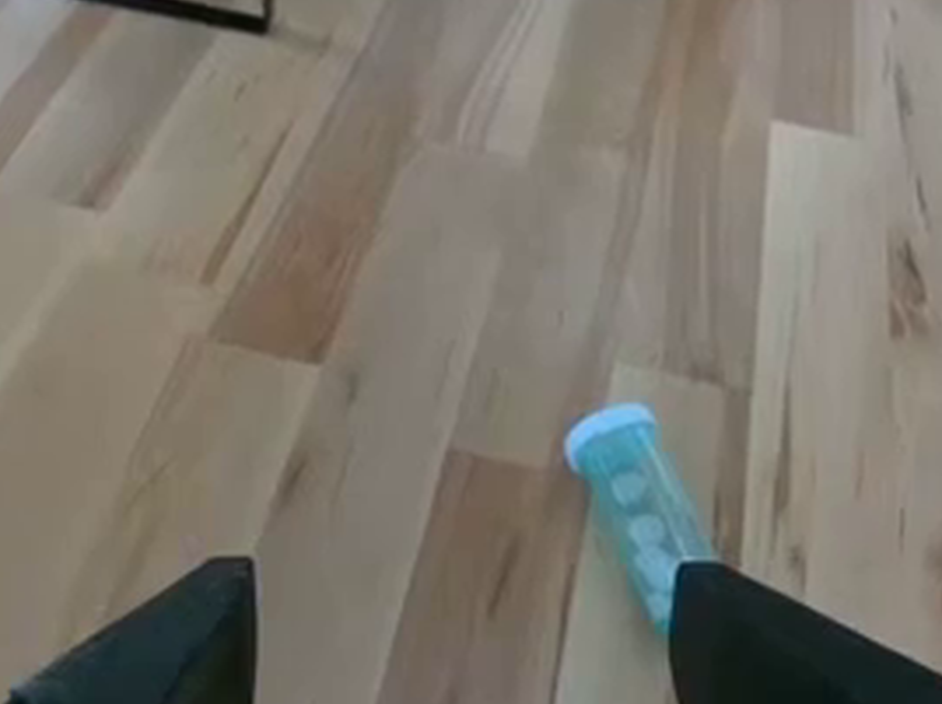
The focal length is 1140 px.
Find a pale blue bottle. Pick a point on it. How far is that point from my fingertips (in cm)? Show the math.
Where the fingertips would meet: at (487, 617), depth ≈ 11.0 cm
Pale blue bottle: at (642, 502), depth ≈ 31.5 cm
Ahead = object depth - fingertip depth = 31.5 - 11.0 = 20.5 cm
Right of the fingertips ≈ 6.2 cm
Down from the fingertips ≈ 0.4 cm
Total distance = √(ahead² + right² + down²) = √(20.5² + 6.2² + 0.4²) = 21.4 cm
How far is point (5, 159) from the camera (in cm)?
40.4
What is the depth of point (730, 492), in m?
0.335
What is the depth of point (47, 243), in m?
0.381
